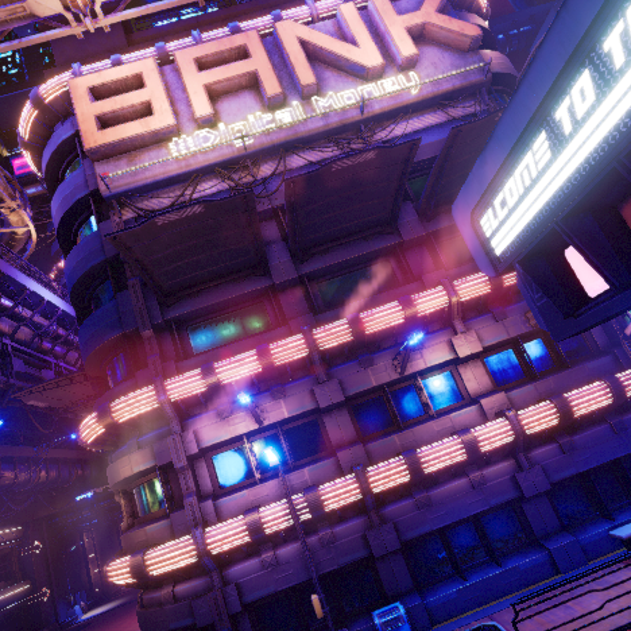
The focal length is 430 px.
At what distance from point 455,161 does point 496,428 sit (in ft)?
28.1

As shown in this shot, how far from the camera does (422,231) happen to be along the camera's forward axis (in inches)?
638

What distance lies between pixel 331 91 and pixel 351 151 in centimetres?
233

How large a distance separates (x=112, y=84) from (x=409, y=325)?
14.1 meters

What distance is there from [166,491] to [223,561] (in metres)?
2.88

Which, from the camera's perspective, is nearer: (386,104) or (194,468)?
(194,468)

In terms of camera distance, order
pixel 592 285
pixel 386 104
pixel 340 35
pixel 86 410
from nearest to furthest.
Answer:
pixel 592 285 < pixel 386 104 < pixel 340 35 < pixel 86 410

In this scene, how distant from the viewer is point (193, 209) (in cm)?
1163

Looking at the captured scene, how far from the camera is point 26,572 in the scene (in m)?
34.6

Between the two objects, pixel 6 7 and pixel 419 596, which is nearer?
pixel 419 596

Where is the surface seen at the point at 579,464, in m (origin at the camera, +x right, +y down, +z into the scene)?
(8.31, 4.75, 13.62)

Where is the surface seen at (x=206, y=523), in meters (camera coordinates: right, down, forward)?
(-3.30, 6.33, 12.63)

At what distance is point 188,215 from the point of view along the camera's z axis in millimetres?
11769

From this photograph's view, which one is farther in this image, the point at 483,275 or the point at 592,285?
the point at 483,275

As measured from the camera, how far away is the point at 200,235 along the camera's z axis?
1292cm

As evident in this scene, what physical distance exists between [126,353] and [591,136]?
1569cm

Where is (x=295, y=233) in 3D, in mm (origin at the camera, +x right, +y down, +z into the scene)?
(-671, -2645, 14409)

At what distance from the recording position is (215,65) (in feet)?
56.7

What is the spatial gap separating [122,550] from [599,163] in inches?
729

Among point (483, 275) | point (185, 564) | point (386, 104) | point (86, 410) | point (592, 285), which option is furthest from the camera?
point (86, 410)

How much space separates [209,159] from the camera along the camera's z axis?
16.1 metres

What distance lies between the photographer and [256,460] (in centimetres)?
1409

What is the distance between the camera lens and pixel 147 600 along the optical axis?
1313cm
